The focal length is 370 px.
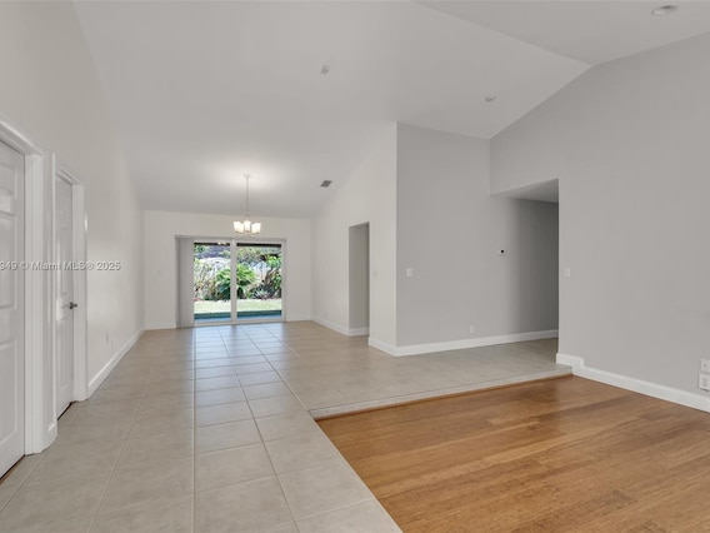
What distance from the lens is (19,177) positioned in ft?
7.73

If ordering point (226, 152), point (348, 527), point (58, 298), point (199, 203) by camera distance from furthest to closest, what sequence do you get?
1. point (199, 203)
2. point (226, 152)
3. point (58, 298)
4. point (348, 527)

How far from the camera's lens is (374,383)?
12.8 ft

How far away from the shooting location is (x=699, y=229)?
3.37 meters

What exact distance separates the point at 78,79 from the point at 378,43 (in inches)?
107

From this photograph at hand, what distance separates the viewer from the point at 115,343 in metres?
4.66

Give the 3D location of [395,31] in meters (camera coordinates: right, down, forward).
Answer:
(0.39, -2.22, 3.47)

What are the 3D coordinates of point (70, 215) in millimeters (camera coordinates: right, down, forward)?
(-2528, -451, 3298)

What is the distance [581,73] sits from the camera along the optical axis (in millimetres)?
4333

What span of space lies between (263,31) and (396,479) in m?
3.80

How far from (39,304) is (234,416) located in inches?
62.5

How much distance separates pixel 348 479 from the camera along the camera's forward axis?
2.14 metres

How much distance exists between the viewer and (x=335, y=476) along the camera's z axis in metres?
2.18

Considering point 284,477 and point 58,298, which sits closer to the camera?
point 284,477

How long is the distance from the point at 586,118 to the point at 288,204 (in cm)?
529

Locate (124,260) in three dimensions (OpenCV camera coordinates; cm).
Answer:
(-329, -8, 528)

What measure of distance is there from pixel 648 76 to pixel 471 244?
2740mm

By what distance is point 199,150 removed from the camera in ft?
17.4

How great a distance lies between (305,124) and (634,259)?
13.7 feet

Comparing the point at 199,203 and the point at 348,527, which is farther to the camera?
the point at 199,203

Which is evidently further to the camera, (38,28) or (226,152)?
(226,152)

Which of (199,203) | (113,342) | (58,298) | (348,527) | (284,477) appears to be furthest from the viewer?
(199,203)

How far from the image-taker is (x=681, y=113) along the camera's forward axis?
11.5 ft
